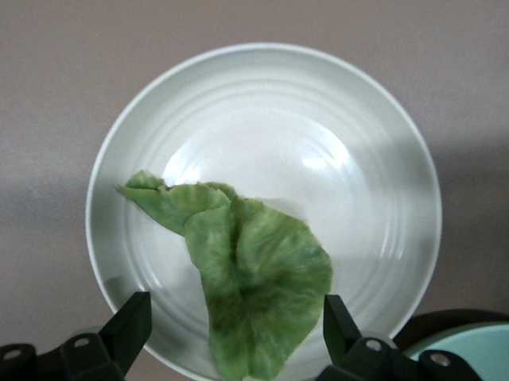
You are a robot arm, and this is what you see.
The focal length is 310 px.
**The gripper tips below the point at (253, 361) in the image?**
No

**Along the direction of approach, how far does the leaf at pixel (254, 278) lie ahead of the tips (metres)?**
0.013 metres

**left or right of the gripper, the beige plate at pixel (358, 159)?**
Right

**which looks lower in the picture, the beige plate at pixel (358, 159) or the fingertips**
The fingertips

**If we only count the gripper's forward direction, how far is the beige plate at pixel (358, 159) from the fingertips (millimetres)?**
30 millimetres

